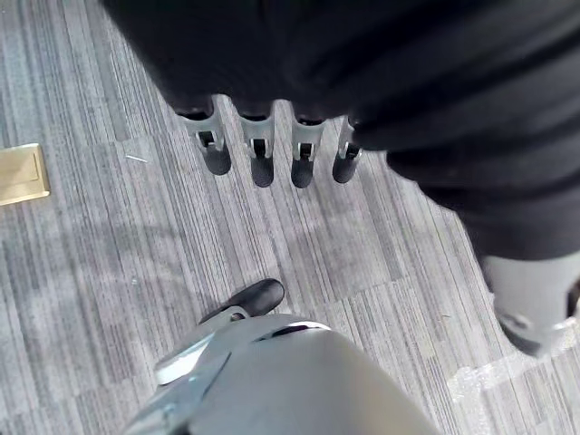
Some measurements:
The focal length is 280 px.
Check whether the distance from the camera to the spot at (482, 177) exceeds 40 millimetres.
Yep.
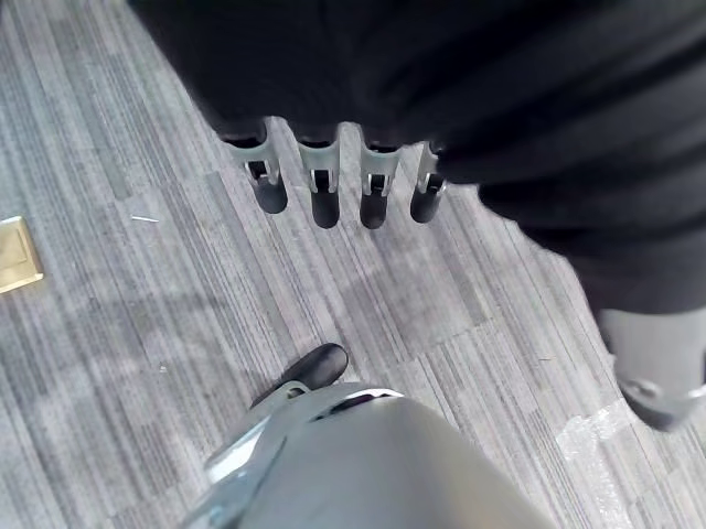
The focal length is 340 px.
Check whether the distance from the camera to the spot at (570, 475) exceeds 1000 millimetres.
Nope.
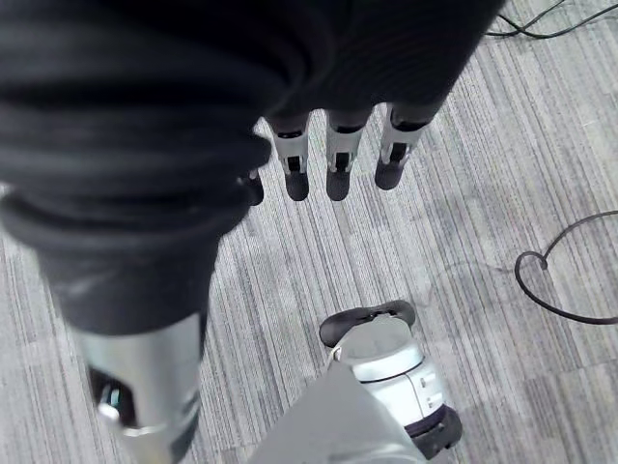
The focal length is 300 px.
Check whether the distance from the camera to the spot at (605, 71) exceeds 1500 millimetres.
Nope.
